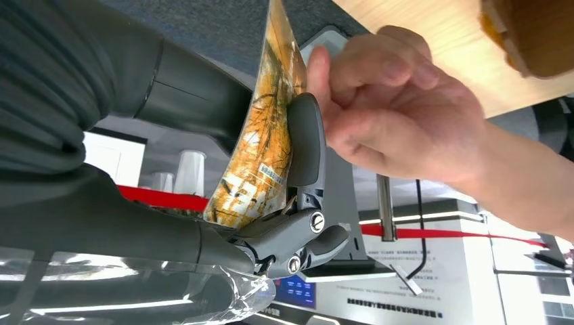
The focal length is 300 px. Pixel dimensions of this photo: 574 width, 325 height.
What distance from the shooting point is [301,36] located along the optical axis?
1.689 meters

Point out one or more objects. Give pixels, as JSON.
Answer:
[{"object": "orange patterned ID card", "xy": [262, 135]}]

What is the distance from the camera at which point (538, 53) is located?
0.581 ft

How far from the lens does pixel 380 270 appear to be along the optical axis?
152.8 cm

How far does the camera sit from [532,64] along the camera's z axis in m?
0.178

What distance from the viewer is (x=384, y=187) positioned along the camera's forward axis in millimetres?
1698
